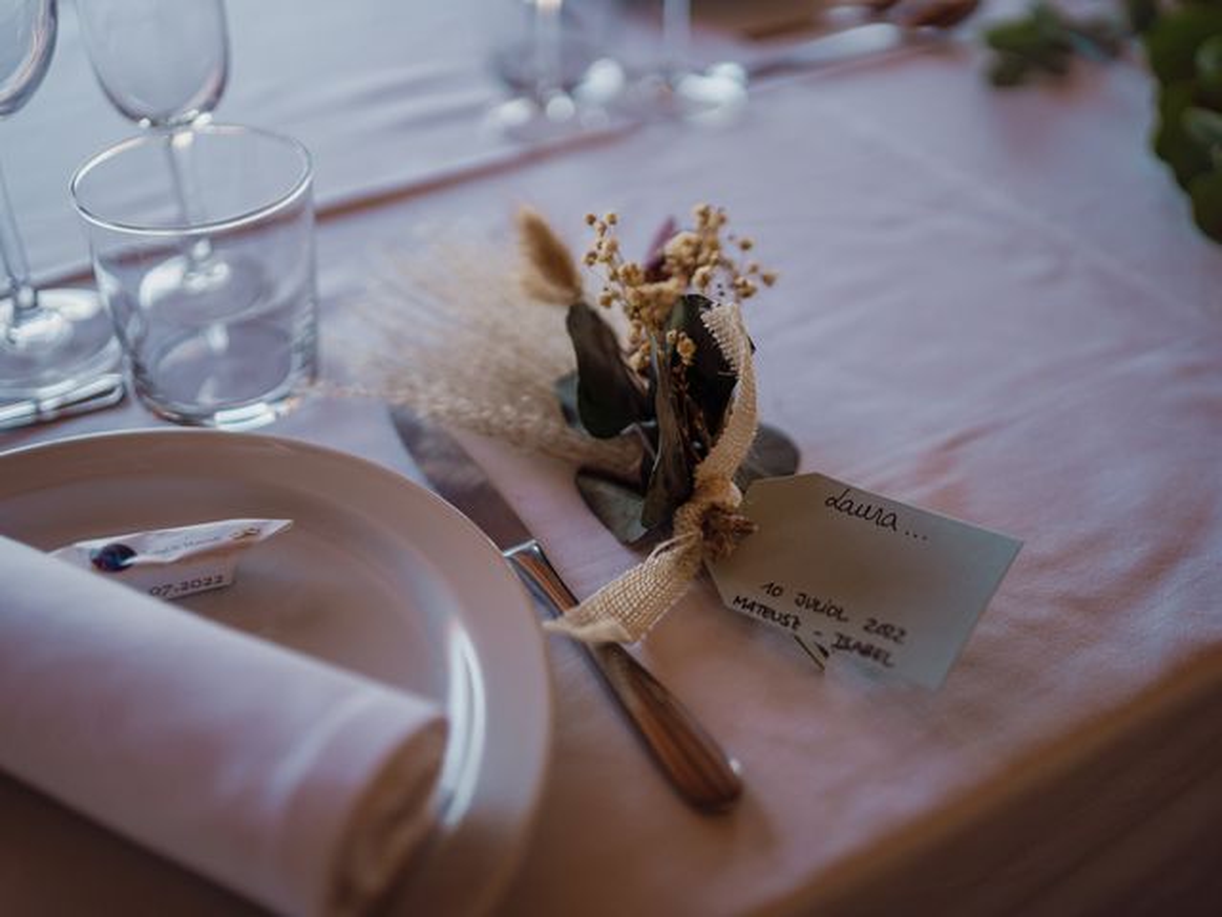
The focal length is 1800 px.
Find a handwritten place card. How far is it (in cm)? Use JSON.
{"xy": [862, 574], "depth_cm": 58.6}
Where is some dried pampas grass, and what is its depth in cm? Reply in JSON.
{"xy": [478, 342], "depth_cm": 71.0}
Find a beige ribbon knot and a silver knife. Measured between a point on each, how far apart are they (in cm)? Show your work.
Beige ribbon knot: pixel (690, 518), depth ~ 60.2 cm
Silver knife: pixel (610, 660), depth ~ 57.2 cm
Gap in the image plane ~ 5.1 cm
Depth gap = 60.2 - 57.2 = 3.0 cm
Total distance = sqrt(gap in the image plane**2 + depth gap**2) = sqrt(5.1**2 + 3.0**2) = 5.9 cm
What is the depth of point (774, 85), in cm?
95.4
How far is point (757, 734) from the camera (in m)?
0.560
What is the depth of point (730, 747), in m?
0.557
